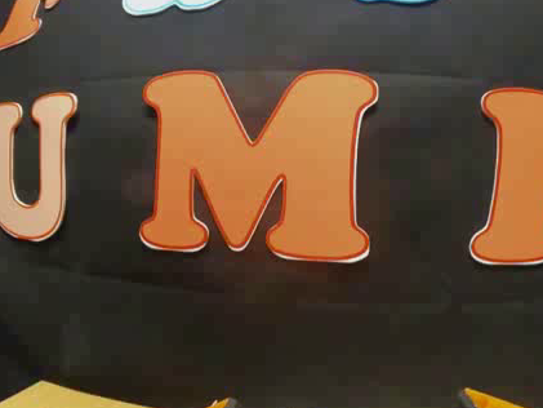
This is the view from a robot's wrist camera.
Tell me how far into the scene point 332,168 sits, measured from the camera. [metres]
Approximately 0.544 metres
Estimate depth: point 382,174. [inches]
Approximately 21.0 inches
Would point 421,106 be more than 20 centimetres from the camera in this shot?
Yes
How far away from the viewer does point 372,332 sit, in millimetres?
Approximately 574 millimetres
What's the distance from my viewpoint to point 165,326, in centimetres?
Approximately 64.9 centimetres
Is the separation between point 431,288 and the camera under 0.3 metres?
No
